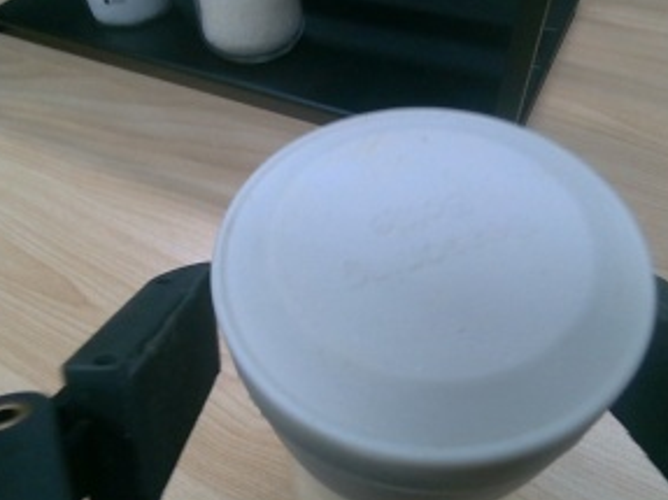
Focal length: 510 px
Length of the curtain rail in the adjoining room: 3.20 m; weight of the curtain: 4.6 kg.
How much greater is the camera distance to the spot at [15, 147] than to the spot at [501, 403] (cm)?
By about 23.6 cm.
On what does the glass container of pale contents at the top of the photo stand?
It stands on the dark surface of a black rack or shelf.
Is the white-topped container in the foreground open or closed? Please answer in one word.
Closed
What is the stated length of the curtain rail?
3.20 m
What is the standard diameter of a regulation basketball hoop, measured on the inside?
About 45.7 cm (18 inches)
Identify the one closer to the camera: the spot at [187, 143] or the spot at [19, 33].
The spot at [187, 143], by the look of it.
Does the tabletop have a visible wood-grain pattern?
Yes, the tabletop has a visible light wood-grain pattern.
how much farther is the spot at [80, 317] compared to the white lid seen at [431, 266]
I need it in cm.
Estimated 15.2 cm.
